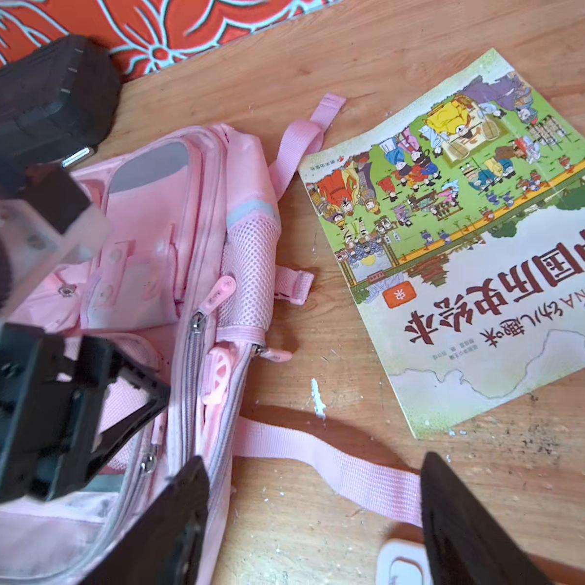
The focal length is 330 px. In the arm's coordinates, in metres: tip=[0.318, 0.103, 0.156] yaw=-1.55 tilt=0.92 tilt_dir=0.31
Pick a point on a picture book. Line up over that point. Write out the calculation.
Picture book: pixel (516, 243)
Going straight down, the gripper lands at: (385, 447)
Error right in the image ~ 0.102 m
Error up in the image ~ 0.122 m
Image right, in the arm's axes = (cos(yaw), sin(yaw)) = (cos(-1.55), sin(-1.55)) = (0.021, -1.000)
Image up, in the arm's axes = (-sin(yaw), cos(yaw)) = (1.000, 0.021)
Move = error right * image right + error up * image up = 0.102 * (0.021, -1.000) + 0.122 * (1.000, 0.021) = (0.124, -0.099) m
New position = tip + move = (0.318, 0.103) + (0.124, -0.099) = (0.442, 0.004) m
Length of the move = sqrt(0.124**2 + (-0.099)**2) = 0.159 m
Lined up to begin with (within 0.02 m)? 0.159 >= 0.02, so no
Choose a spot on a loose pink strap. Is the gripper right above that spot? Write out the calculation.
Loose pink strap: pixel (328, 465)
Going straight down, the gripper lands at: (385, 447)
Error right in the image ~ -0.039 m
Error up in the image ~ -0.010 m
Image right, in the arm's axes = (cos(yaw), sin(yaw)) = (cos(-1.55), sin(-1.55)) = (0.021, -1.000)
Image up, in the arm's axes = (-sin(yaw), cos(yaw)) = (1.000, 0.021)
Move = error right * image right + error up * image up = -0.039 * (0.021, -1.000) + (-0.010) * (1.000, 0.021) = (-0.011, 0.039) m
New position = tip + move = (0.318, 0.103) + (-0.011, 0.039) = (0.307, 0.142) m
Length of the move = sqrt((-0.011)**2 + 0.039**2) = 0.041 m
Lined up (within 0.02 m)? 0.041 >= 0.02, so no
